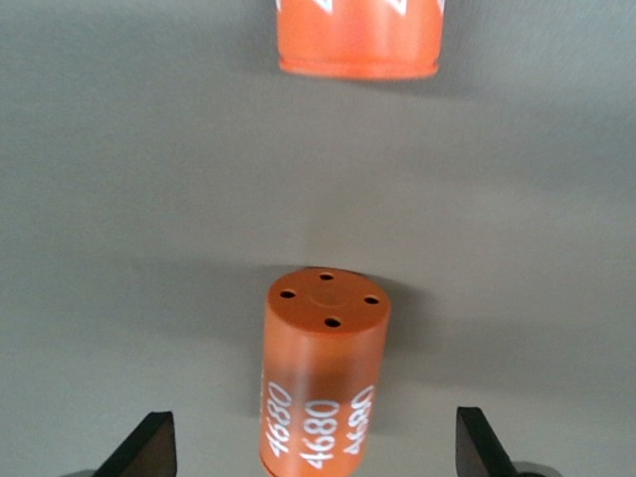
Need depth of pixel <207, 437> from the camera. Use centimeters.
23.8
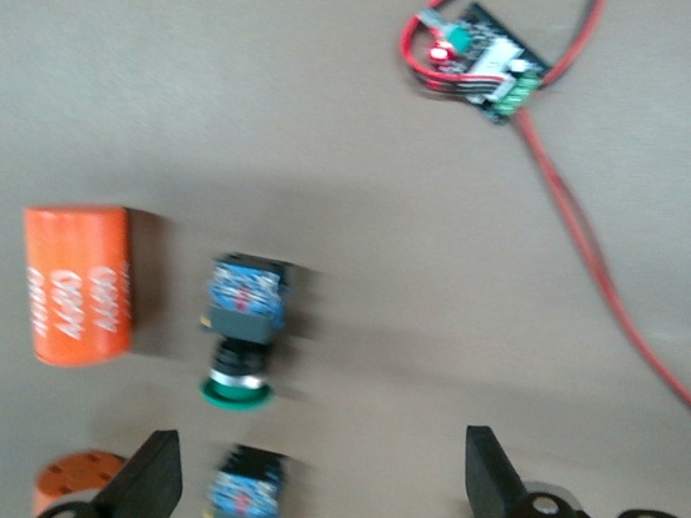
Need depth of pixel <296, 14> from the camera. Use centimeters.
24.2
